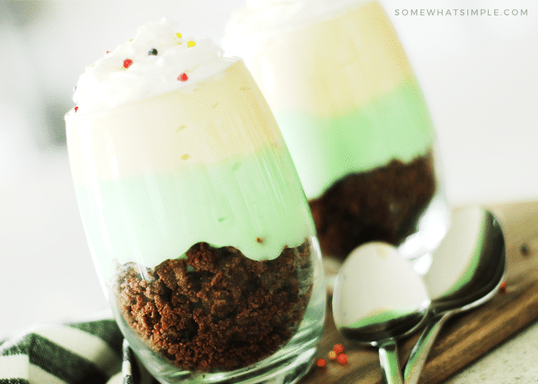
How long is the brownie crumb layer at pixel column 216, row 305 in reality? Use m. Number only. 0.060
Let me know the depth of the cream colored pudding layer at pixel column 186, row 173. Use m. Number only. 0.244
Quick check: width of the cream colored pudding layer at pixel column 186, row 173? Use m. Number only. 0.070
